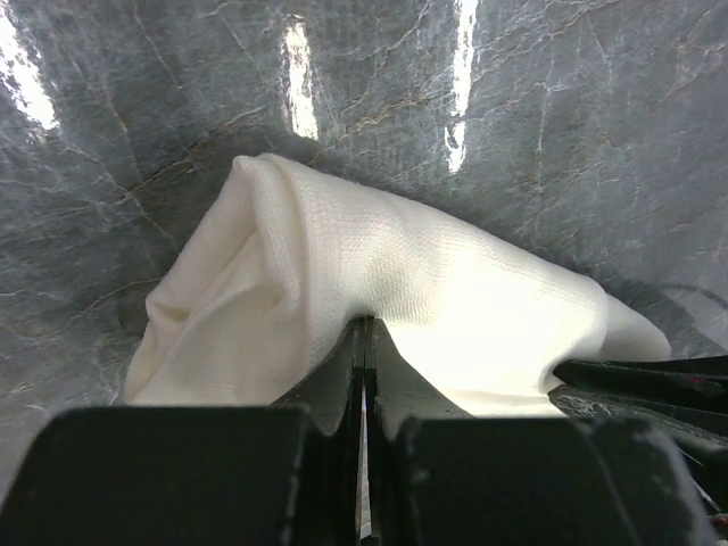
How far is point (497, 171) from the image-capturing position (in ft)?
0.511

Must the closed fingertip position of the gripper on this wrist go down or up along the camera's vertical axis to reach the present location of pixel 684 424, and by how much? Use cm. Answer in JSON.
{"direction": "down", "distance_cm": 4.6}

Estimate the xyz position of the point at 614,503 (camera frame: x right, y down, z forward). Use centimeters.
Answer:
(1.7, 1.6, 3.1)

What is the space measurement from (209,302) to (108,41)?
0.065 meters

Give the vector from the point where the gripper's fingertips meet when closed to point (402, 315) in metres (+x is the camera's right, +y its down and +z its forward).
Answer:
(0.012, -0.005, 0.003)

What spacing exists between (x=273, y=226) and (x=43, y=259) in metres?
0.057

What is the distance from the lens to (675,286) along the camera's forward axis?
257mm

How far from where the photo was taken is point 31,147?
9.7cm

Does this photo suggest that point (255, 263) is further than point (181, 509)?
Yes

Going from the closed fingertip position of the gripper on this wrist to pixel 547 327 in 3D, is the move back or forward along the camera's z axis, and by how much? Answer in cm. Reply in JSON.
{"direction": "forward", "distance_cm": 4.8}

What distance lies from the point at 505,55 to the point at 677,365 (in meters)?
0.173

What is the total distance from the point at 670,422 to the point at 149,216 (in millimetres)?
218

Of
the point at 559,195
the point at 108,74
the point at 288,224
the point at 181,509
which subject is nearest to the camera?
the point at 181,509

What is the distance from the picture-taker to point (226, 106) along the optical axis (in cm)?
10.9

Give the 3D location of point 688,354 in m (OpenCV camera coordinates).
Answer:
(0.233, 0.058, 0.324)

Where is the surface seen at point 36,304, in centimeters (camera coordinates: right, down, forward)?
(-8.7, 0.8, 11.5)

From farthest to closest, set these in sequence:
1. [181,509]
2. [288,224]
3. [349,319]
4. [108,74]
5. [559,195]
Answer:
[559,195] > [349,319] > [288,224] > [108,74] > [181,509]

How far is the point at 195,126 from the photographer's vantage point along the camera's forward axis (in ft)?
0.356

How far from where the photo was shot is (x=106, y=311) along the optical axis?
0.124 m

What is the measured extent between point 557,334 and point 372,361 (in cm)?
13.1

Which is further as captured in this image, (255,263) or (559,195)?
(559,195)

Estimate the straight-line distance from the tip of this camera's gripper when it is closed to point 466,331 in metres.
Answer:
0.047

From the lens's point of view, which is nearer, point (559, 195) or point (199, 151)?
point (199, 151)

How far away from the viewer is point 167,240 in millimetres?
121

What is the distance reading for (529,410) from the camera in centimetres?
23.1

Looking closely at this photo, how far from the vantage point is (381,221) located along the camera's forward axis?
0.132 meters
